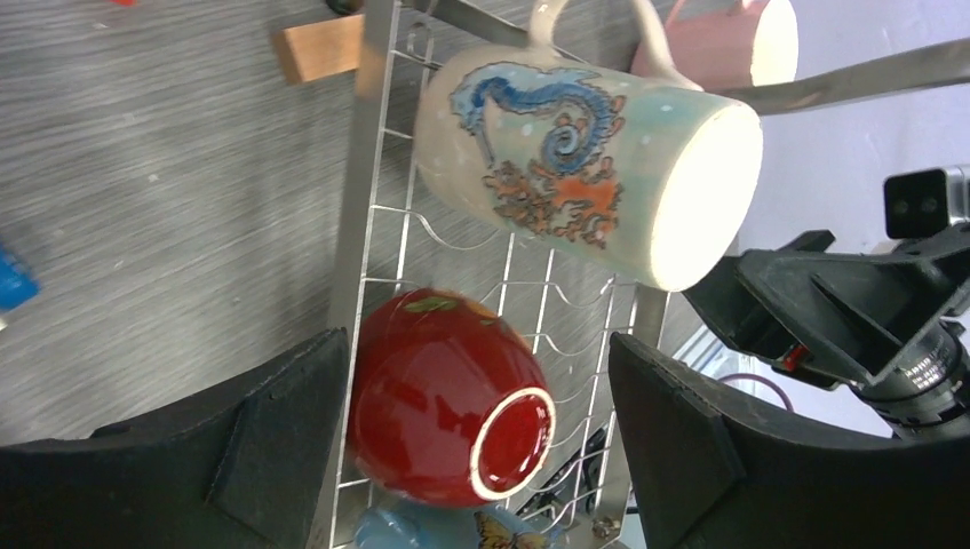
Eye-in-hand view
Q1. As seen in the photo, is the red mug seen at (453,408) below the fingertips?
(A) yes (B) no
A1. A

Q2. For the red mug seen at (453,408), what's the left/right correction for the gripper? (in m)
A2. Left: 0.011 m.

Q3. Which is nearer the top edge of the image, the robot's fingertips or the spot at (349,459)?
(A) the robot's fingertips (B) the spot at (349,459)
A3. A

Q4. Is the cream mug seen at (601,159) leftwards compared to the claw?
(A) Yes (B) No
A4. B

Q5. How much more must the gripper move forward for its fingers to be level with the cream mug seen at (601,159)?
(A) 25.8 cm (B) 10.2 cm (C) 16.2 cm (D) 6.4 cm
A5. D

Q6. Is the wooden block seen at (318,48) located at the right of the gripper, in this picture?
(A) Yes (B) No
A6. B

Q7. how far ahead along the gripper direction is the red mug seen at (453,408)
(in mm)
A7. 14 mm.

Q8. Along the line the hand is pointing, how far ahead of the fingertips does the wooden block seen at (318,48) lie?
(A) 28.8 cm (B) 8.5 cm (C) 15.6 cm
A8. C

